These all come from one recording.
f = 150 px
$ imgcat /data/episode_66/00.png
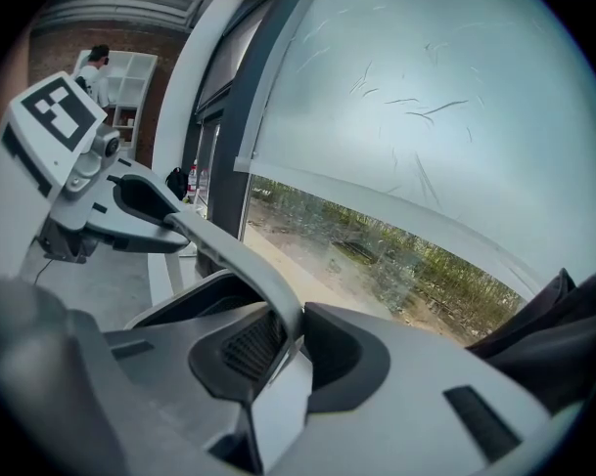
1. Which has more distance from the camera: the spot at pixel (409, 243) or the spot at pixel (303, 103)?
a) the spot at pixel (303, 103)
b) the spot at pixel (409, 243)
a)
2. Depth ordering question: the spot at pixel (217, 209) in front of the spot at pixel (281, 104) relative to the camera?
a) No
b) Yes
a)
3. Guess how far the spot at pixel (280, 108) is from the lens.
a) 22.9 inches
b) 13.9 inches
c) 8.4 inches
b)
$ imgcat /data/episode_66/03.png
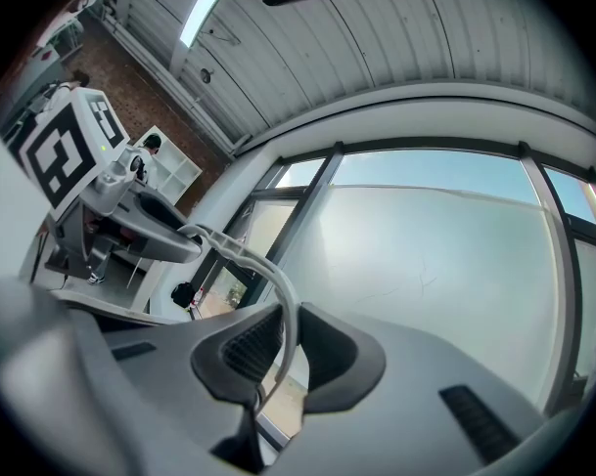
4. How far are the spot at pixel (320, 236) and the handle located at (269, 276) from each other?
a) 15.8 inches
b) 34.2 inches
b)
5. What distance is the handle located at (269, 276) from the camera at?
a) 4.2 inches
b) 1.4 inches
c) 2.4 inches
a)
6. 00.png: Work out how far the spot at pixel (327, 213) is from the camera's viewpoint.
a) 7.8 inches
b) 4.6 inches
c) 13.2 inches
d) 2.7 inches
c)
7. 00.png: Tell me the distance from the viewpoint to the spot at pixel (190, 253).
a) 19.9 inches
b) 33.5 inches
a)
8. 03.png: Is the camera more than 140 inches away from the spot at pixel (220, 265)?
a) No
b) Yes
a)
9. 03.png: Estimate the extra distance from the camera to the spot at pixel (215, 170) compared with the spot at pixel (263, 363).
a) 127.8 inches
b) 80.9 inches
b)
